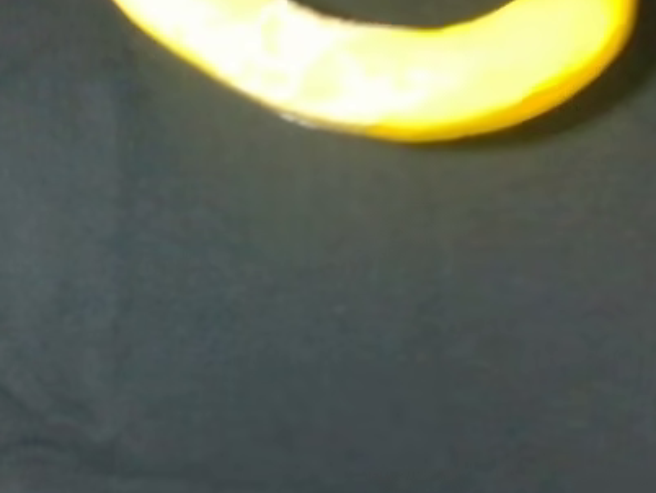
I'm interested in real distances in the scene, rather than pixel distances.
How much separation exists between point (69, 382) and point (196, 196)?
88 millimetres

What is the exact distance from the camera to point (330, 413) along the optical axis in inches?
13.32

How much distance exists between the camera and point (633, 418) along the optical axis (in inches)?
12.13

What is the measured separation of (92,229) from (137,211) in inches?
0.82

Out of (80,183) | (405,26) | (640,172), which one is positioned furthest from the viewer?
(80,183)

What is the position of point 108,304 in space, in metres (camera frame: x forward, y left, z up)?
(0.370, 0.084, -0.022)

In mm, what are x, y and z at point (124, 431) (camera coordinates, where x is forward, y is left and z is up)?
(363, 76, -69)

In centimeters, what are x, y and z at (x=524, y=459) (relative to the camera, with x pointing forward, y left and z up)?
(31.7, -6.2, -6.7)

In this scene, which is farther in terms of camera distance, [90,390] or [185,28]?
[90,390]

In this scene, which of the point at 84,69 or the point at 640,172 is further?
the point at 84,69

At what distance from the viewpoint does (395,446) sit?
0.330 m

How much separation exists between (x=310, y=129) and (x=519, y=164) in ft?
0.242

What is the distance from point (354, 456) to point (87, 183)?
0.146 meters

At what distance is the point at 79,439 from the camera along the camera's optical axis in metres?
0.369

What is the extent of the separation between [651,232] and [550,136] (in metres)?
0.043

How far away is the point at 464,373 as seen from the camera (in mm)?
325

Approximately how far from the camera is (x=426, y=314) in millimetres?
331

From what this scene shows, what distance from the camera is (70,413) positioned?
371 mm

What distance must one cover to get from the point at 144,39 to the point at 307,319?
126 millimetres

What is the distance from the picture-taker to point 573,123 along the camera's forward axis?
32.0cm

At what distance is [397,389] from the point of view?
0.332 m

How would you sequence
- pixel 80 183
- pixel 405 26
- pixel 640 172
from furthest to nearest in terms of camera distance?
pixel 80 183
pixel 405 26
pixel 640 172
